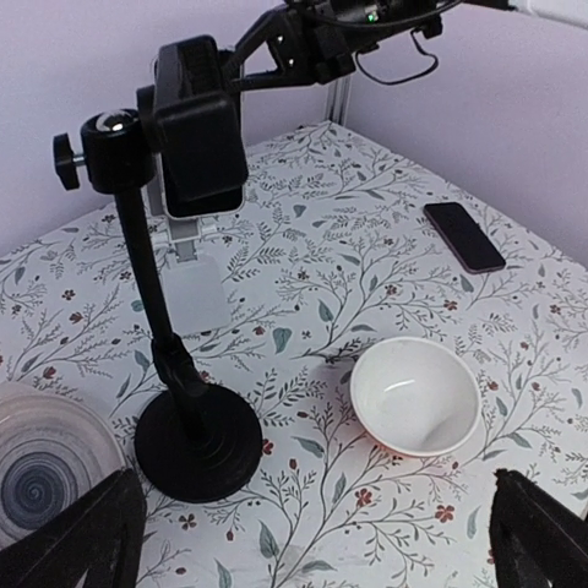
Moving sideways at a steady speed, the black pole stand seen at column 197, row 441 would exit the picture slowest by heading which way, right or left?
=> right
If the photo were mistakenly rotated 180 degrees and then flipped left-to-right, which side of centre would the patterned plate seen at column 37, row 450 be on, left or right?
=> left
